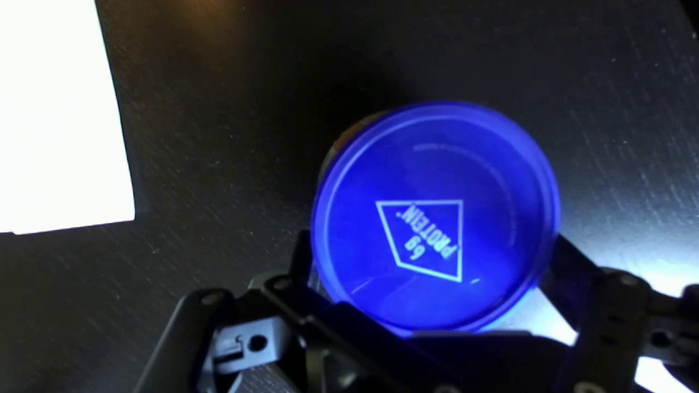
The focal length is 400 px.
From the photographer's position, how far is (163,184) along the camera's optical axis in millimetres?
193

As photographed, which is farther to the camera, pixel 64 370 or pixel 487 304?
pixel 64 370

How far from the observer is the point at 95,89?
0.178 meters

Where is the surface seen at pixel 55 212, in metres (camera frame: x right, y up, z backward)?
(-0.139, -0.006, -0.188)

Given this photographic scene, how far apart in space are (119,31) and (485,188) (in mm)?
169

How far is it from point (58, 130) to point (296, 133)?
10.6 centimetres

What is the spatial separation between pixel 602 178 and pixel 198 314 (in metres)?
0.212

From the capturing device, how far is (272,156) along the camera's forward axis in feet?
0.641

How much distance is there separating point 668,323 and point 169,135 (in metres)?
0.201

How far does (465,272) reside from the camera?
14.3cm

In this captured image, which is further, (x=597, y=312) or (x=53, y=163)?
(x=53, y=163)

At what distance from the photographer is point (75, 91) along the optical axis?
0.582ft

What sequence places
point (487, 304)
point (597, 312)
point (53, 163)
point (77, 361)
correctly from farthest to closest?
point (77, 361) > point (53, 163) > point (487, 304) > point (597, 312)

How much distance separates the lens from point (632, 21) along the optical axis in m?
0.200

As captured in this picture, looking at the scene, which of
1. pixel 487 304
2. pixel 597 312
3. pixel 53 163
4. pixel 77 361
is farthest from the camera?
pixel 77 361

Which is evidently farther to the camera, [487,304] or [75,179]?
[75,179]

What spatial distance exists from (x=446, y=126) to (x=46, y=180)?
0.179 metres

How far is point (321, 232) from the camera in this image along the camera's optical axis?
13.5 cm

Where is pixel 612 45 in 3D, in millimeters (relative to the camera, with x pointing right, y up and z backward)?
(131, 77, -202)

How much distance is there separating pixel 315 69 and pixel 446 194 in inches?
3.64

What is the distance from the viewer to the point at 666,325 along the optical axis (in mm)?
112

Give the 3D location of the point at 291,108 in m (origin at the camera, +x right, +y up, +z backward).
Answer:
(-0.029, 0.043, -0.192)

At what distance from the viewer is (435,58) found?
0.194 m
